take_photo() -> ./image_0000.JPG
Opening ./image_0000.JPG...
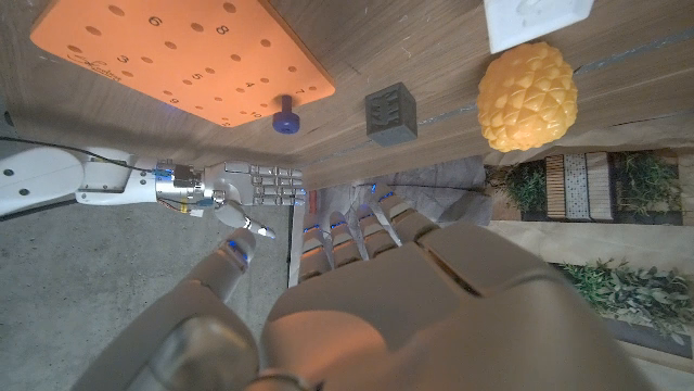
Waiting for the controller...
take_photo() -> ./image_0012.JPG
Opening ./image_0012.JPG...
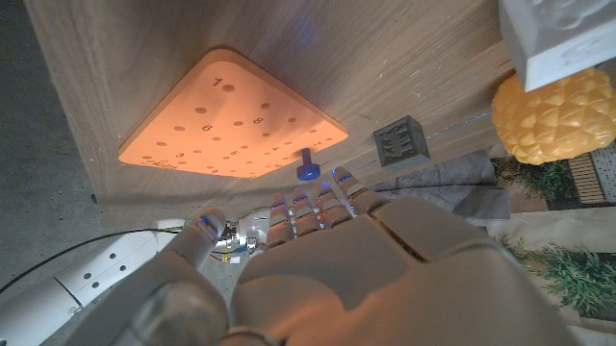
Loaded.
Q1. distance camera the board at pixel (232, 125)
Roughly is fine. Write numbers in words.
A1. twenty-two centimetres

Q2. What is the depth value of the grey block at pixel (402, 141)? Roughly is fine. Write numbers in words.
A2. twenty-nine centimetres

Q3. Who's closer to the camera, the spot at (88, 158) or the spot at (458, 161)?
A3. the spot at (88, 158)

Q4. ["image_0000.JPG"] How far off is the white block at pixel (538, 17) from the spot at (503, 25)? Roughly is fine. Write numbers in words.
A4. two centimetres

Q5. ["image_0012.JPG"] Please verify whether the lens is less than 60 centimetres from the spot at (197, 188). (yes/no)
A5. yes

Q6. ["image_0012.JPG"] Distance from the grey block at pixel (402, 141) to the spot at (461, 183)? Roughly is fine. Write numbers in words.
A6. forty centimetres

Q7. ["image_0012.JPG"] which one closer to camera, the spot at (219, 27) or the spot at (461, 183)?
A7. the spot at (219, 27)

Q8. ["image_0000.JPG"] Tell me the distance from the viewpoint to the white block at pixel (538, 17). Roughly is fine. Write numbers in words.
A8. fifteen centimetres

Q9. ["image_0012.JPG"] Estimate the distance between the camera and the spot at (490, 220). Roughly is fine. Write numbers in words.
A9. fifty centimetres

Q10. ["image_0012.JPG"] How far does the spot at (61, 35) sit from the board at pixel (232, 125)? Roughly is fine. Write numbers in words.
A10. twelve centimetres

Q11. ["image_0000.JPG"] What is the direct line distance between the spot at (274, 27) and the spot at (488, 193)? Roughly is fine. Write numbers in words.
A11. fifty-four centimetres

